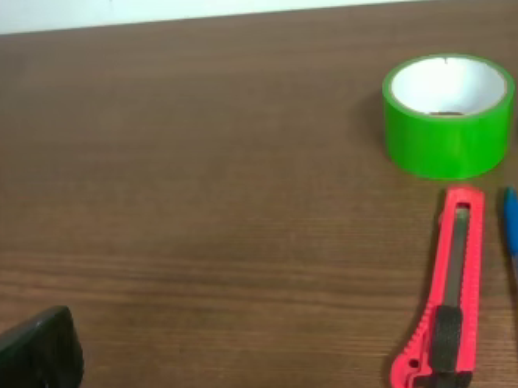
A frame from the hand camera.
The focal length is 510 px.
camera depth of the green tape roll (centimetres) = 39.7
camera depth of the red plastic utility knife (centimetres) = 24.0
Aim at the red plastic utility knife image vertical direction = down
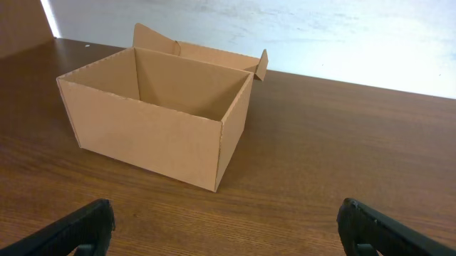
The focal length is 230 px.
camera depth of the tan cardboard container at (130, 107) (centimetres) = 23.6
